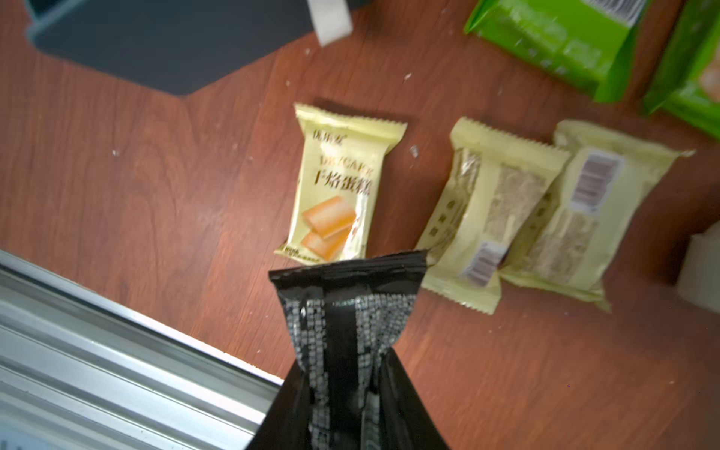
Operator: Looking at this photo, is the spot at pixel 208,344 or the spot at pixel 619,212 farther from where the picture was taken?
Robot: The spot at pixel 208,344.
Operator: distance from camera to the spot at pixel 540,86?
Robot: 5.1 inches.
Operator: Calculate the distance from the spot at pixel 208,344 to the spot at pixel 289,403.
Robot: 5.0 inches.
Operator: how far away is the spot at pixel 289,403 from the camera in this shot
Robot: 2.7 inches.
Operator: What is the distance between the camera and the spot at pixel 259,151?
Robot: 5.7 inches.
Operator: quick q: the spot at pixel 602,195 under 3 inches from the cam? (Y/N)
Robot: N.
Operator: Range to the spot at pixel 542,278?
Robot: 5.0 inches.
Operator: The spot at pixel 540,86 is how far from the spot at pixel 259,151?
Robot: 6.0 inches.
